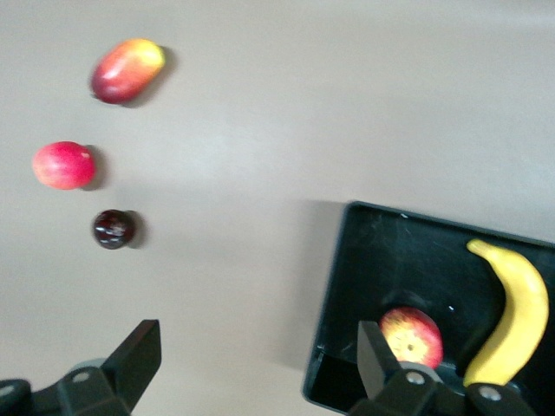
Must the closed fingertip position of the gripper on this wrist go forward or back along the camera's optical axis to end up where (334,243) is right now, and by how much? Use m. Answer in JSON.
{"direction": "forward", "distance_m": 0.304}

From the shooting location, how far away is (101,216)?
1.656 ft

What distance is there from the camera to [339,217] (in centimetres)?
46.4

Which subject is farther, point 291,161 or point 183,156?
point 183,156

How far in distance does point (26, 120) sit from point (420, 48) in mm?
637

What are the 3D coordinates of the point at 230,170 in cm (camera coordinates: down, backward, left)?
(-6.1, -49.5, 7.4)

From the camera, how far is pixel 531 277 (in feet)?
1.260

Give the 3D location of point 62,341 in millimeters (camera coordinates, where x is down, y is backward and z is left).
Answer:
(235, -601, 393)

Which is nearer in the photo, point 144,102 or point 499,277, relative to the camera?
point 499,277

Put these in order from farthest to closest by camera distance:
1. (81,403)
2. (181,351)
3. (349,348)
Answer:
(181,351) > (349,348) > (81,403)

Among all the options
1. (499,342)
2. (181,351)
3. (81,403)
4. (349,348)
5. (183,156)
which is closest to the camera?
(81,403)

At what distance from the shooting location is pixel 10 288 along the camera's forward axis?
0.618 meters

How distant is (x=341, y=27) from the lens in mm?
441

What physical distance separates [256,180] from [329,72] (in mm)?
179

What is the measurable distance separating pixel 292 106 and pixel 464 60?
220 millimetres

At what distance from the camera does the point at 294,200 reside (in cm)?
47.7

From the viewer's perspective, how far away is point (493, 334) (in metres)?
0.421

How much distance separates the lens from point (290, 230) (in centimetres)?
48.2

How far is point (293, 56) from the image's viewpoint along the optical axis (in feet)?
1.503

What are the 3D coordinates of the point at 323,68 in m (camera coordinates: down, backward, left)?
(-0.193, -0.450, -0.059)

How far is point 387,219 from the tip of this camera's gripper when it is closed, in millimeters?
326

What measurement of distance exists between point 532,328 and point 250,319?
14.20 inches

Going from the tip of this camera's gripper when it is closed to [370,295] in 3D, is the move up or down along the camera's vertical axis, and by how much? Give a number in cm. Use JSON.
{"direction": "down", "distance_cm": 5.4}

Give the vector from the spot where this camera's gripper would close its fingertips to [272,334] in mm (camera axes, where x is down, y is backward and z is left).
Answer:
(121, -339, 1)

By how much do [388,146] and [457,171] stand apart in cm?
9.0

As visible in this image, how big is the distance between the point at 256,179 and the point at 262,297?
175 mm
